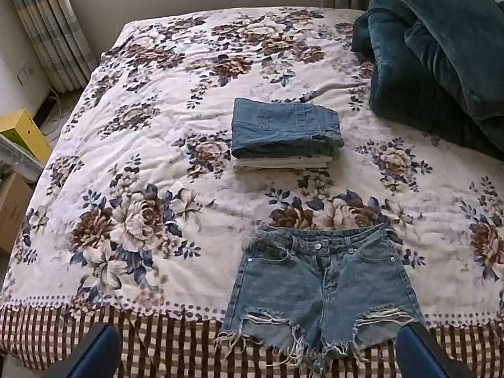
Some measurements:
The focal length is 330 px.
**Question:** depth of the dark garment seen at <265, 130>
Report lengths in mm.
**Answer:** 950

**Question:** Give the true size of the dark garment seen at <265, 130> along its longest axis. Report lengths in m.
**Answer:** 0.323

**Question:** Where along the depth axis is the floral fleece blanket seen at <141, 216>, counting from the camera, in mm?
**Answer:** 928

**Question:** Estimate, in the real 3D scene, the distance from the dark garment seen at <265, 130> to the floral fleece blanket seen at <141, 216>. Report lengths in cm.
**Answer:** 43.9

